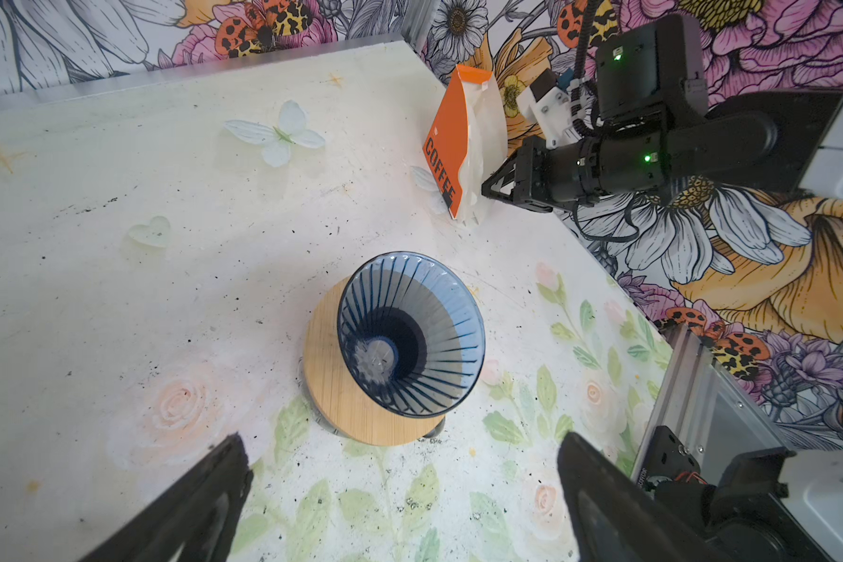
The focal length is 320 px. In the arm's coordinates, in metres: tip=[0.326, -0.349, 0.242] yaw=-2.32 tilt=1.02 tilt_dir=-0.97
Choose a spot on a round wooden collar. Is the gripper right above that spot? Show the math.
Round wooden collar: at (336, 392)
Spot straight below the gripper: (314, 462)
Gap right in the image ≈ -0.003 m
Gap up in the image ≈ 0.037 m
Image right, in the arm's axes = (cos(yaw), sin(yaw)) = (cos(-2.32), sin(-2.32)) = (-0.681, -0.732)
Image up, in the arm's axes = (-sin(yaw), cos(yaw)) = (0.732, -0.681)
Move = gap right × image right + gap up × image up = -0.003 × (-0.681, -0.732) + 0.037 × (0.732, -0.681) = (0.029, -0.023) m
New position = tip + move = (0.326, -0.349) + (0.029, -0.023) = (0.355, -0.372) m
Distance to move = √(0.029² + (-0.023)²) = 0.037 m
Lined up (within 0.02 m)? 0.037 ≥ 0.02, so no
